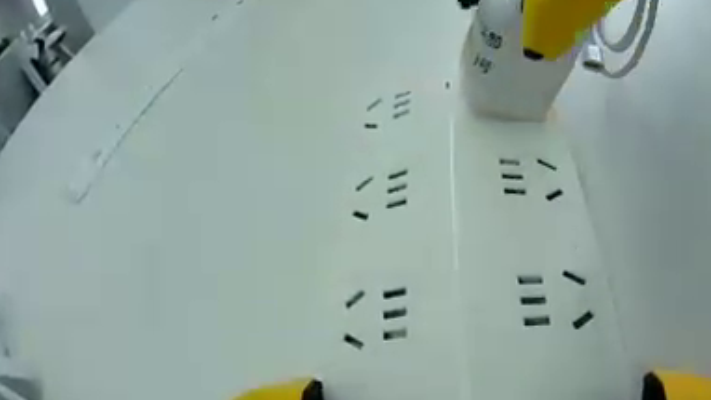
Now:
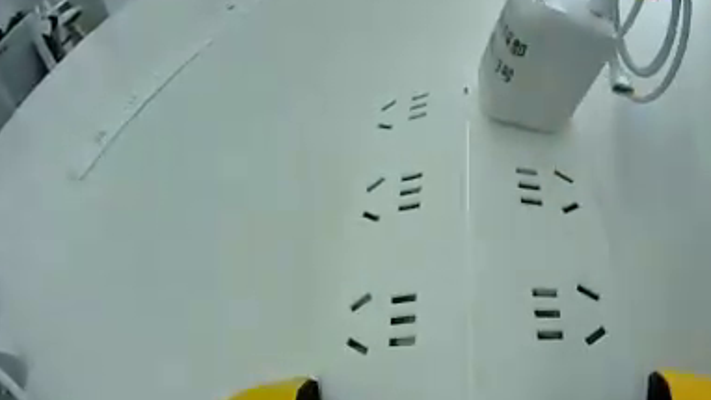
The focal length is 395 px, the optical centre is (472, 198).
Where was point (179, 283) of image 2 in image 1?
[196, 292]
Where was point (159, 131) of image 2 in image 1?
[157, 142]
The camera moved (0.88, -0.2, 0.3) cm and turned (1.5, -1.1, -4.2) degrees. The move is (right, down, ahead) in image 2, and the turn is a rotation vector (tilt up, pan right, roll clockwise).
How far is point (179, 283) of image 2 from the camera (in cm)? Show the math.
Same point in image 1: (196, 292)
Lens distortion: too large to triangulate
Depth: about 13.9 cm
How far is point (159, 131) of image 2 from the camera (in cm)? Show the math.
Same point in image 1: (157, 142)
Lens distortion: too large to triangulate
Depth: about 20.8 cm
